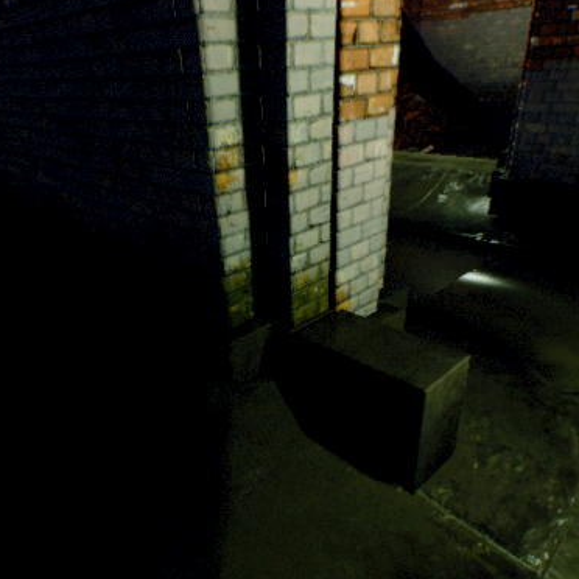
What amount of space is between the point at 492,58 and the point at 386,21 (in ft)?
32.7

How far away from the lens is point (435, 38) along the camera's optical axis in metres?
11.5

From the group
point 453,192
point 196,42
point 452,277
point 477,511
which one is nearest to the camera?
point 196,42

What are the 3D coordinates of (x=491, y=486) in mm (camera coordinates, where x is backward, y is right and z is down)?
(-2200, 886, 878)

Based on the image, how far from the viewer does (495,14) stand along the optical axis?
34.6 ft

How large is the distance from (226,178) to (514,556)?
189cm

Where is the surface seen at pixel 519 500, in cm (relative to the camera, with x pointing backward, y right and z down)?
(-213, 98, 91)

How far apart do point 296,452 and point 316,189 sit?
46.0 inches

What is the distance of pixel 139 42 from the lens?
2.15 meters

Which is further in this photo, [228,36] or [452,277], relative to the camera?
[452,277]

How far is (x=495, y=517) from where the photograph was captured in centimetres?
205

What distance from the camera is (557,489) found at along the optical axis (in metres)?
2.20

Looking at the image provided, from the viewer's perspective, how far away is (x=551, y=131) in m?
5.19

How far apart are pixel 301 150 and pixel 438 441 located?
4.48 ft

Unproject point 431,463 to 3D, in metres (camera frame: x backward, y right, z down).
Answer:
(-2.18, 0.62, 0.77)

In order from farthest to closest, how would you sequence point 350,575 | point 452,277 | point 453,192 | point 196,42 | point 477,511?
1. point 453,192
2. point 452,277
3. point 477,511
4. point 196,42
5. point 350,575

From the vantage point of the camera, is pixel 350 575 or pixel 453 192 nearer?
pixel 350 575

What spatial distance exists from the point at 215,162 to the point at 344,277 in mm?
854

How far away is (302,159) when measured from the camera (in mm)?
2129

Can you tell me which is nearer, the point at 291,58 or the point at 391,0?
the point at 291,58

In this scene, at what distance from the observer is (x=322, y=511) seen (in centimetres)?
200

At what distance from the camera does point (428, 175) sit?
261 inches

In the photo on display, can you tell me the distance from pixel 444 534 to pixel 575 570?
0.53m
